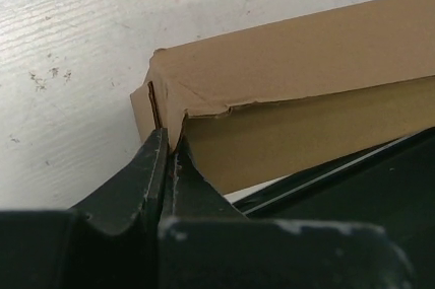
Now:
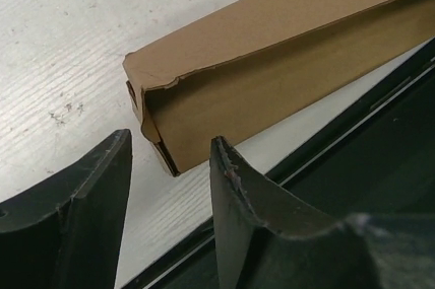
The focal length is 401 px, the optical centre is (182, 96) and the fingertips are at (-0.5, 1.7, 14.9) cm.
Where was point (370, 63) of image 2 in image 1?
[418, 124]
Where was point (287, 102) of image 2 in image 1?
[322, 148]
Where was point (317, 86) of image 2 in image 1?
[359, 138]
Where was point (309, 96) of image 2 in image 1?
[347, 147]
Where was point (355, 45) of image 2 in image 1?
[408, 99]
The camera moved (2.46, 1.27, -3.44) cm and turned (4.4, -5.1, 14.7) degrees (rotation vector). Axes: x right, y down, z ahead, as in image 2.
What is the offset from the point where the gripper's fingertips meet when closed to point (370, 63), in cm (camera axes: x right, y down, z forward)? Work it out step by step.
In image 1: (418, 124)
Lens distortion: small
Without the rotation = (418, 124) rotated by (-4.4, 5.1, -14.7) degrees = (473, 88)
Disparity in x = 473 - 370 = 103 px
Pixels from centre = 473 - 182 = 291 px
Depth = (focal length * move right - pixels from centre * move ahead) / disparity = (401 * 2.46 - 291 * (-3.44)) / 103 = (986.46 - (-1001.04)) / 103 = 1987.5 / 103 = 19.3 cm
Right of the camera = (x - centre x) * depth / focal length = (370 - 182) * 19.3 / 401 = 9.0 cm
Down from the camera = (y - centre y) * depth / focal length = (63 - 96) * 19.3 / 401 = -1.6 cm
From the fingertips = (right, down, depth) - fingertips = (9.0, -1.6, 19.3) - (-0.5, 1.7, 14.9) = (9.5, -3.3, 4.4) cm
Between the fingers? no
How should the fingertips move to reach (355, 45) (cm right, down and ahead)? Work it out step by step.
In image 1: (408, 99)
Lens distortion: small
Without the rotation = (408, 99) rotated by (-4.4, 5.1, -14.7) degrees = (454, 65)
Disparity in x = 454 - 355 = 99 px
Pixels from centre = 454 - 182 = 272 px
Depth = (focal length * move right - pixels from centre * move ahead) / disparity = (401 * 2.46 - 272 * (-3.44)) / 99 = (986.46 - (-935.68)) / 99 = 1922.14 / 99 = 19.4 cm
Right of the camera = (x - centre x) * depth / focal length = (355 - 182) * 19.4 / 401 = 8.4 cm
Down from the camera = (y - centre y) * depth / focal length = (45 - 96) * 19.4 / 401 = -2.5 cm
From the fingertips = (right, down, depth) - fingertips = (8.4, -2.5, 19.4) - (-0.5, 1.7, 14.9) = (8.9, -4.2, 4.5) cm
Between the fingers? no
